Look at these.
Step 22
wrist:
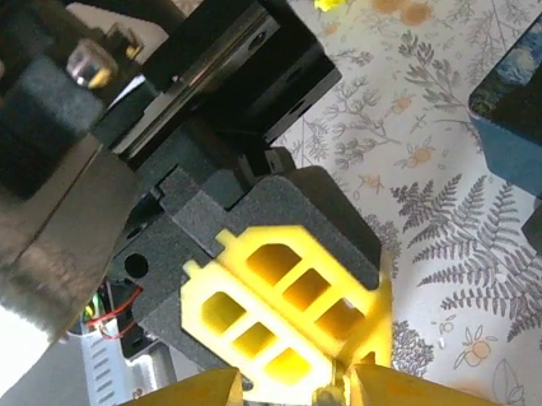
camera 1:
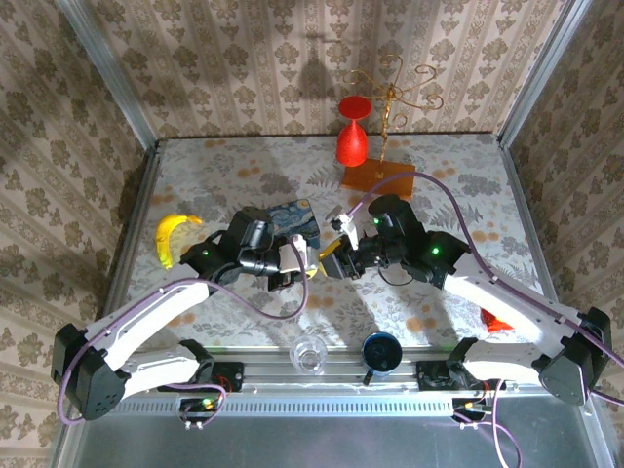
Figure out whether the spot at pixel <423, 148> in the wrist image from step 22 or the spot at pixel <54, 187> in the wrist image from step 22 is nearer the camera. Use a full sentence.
Of the spot at pixel <54, 187> in the wrist image from step 22 and the spot at pixel <423, 148> in the wrist image from step 22, the shallower in depth is the spot at pixel <54, 187> in the wrist image from step 22.

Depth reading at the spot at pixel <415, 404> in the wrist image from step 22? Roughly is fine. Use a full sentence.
Measured from the camera, the spot at pixel <415, 404> in the wrist image from step 22 is 0.07 meters away.

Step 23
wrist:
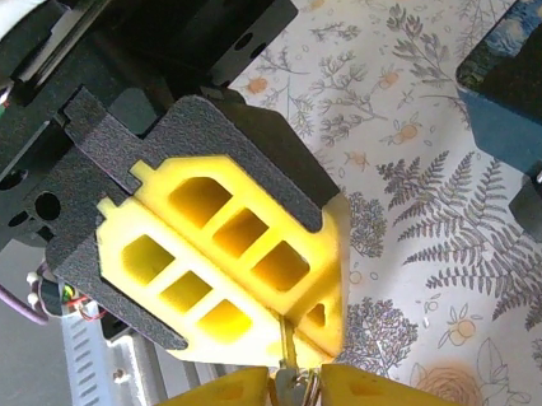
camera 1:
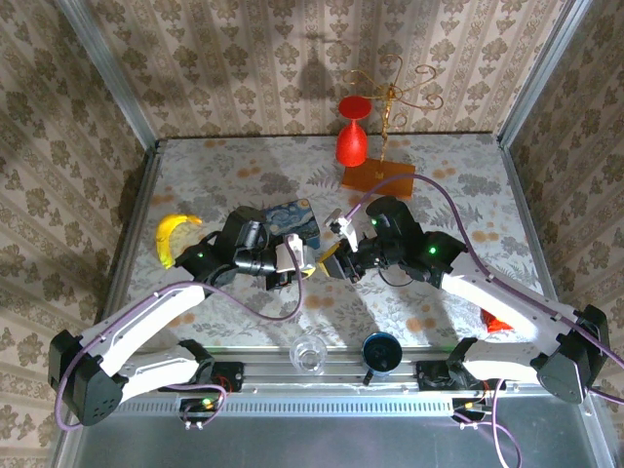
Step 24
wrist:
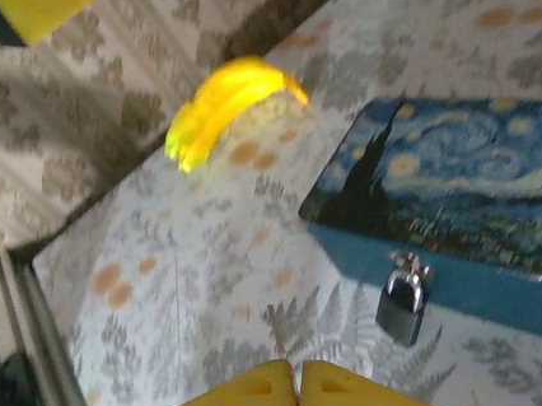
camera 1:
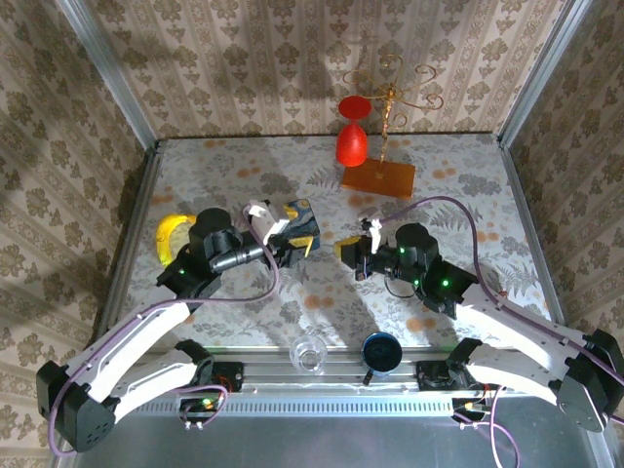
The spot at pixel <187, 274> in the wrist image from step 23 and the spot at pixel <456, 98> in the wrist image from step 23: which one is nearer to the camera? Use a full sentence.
Of the spot at pixel <187, 274> in the wrist image from step 23 and the spot at pixel <456, 98> in the wrist image from step 23, the camera is closer to the spot at pixel <187, 274> in the wrist image from step 23.

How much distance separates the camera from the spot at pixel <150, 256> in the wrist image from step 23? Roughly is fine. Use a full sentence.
Along the camera's viewing axis, the spot at pixel <150, 256> in the wrist image from step 23 is 0.12 meters out.

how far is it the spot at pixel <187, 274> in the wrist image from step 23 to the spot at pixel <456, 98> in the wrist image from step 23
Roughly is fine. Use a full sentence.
The segment joining the spot at pixel <187, 274> in the wrist image from step 23 and the spot at pixel <456, 98> in the wrist image from step 23 has a length of 0.32 meters.

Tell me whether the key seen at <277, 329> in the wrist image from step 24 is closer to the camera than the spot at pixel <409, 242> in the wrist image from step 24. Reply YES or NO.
NO

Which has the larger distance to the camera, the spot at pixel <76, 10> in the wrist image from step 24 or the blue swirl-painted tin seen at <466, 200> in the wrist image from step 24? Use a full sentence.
Between the blue swirl-painted tin seen at <466, 200> in the wrist image from step 24 and the spot at pixel <76, 10> in the wrist image from step 24, the one that lies farther from the camera is the blue swirl-painted tin seen at <466, 200> in the wrist image from step 24.

